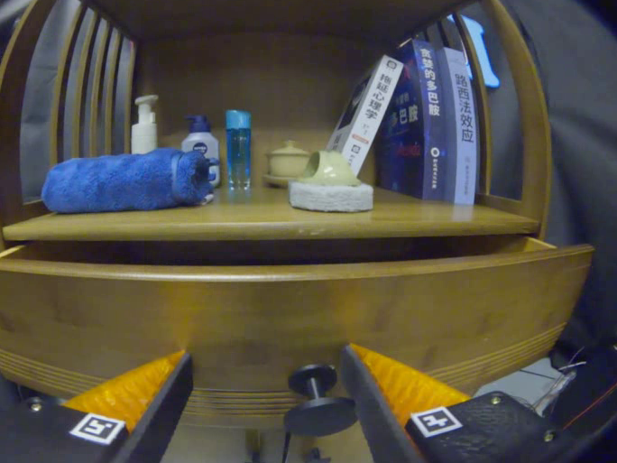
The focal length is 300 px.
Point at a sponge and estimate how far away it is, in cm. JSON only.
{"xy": [317, 197], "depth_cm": 24.1}
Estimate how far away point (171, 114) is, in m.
0.48
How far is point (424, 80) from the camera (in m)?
0.29
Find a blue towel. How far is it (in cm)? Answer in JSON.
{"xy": [129, 181], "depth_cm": 23.8}
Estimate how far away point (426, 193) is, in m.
0.34
